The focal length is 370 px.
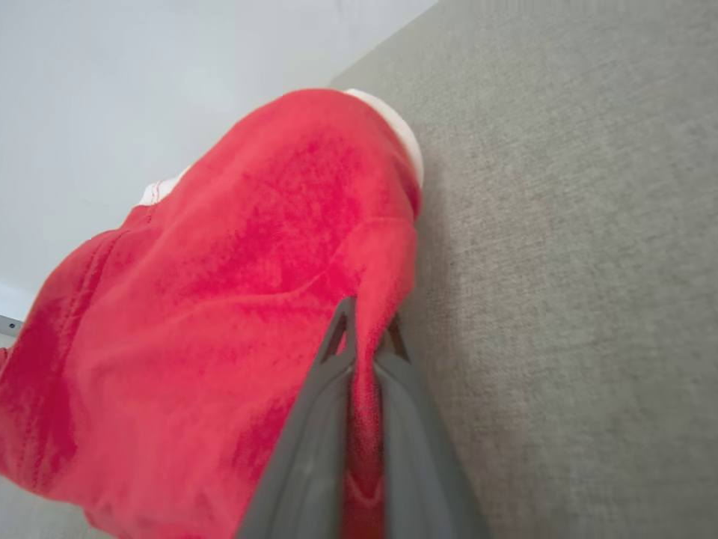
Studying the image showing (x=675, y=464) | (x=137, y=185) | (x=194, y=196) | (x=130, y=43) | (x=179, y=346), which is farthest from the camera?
(x=137, y=185)

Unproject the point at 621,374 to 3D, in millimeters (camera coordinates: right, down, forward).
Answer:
(62, 25, 81)

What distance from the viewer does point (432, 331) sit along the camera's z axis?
4.61 inches

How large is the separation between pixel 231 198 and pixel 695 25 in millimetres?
163

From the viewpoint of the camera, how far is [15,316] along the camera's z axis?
39.72 inches

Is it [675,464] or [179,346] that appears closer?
[675,464]

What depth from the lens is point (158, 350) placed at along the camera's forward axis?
138 millimetres

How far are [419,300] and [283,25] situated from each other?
1.328ft

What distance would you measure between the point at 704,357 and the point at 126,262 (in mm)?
212

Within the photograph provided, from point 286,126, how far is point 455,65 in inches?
4.09

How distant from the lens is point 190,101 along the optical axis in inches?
19.46

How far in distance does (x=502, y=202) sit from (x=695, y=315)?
0.064 meters

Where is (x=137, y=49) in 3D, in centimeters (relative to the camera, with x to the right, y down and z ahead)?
(-25.6, -25.4, 44.6)

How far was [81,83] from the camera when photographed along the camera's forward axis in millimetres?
488

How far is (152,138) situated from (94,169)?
14.2 centimetres

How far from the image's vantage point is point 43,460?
14.0cm

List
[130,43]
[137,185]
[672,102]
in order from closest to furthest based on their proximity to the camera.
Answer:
1. [672,102]
2. [130,43]
3. [137,185]

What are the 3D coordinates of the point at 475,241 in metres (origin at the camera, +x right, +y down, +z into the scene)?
(0.039, -0.010, 0.123)

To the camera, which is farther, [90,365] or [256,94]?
[256,94]

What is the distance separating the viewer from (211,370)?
12.8 centimetres

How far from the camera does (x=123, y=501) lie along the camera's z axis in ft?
0.410

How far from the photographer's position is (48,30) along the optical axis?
1.435 ft

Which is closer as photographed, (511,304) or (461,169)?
(511,304)
